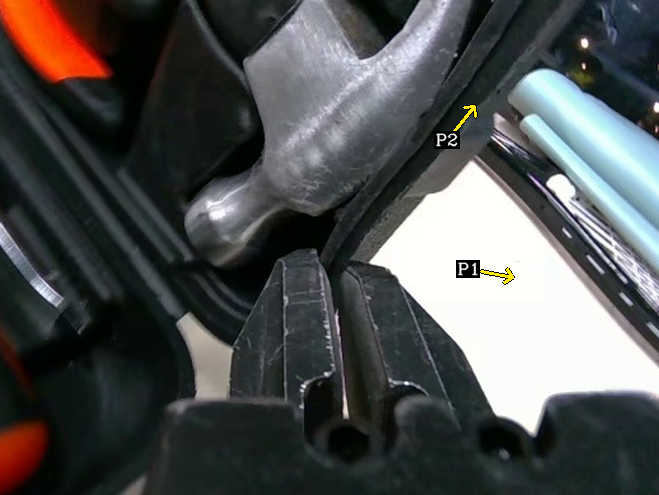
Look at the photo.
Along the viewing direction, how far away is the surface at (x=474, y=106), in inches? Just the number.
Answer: 3.4
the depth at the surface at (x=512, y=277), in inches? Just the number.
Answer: 12.3
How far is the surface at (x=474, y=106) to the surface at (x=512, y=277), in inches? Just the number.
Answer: 9.7
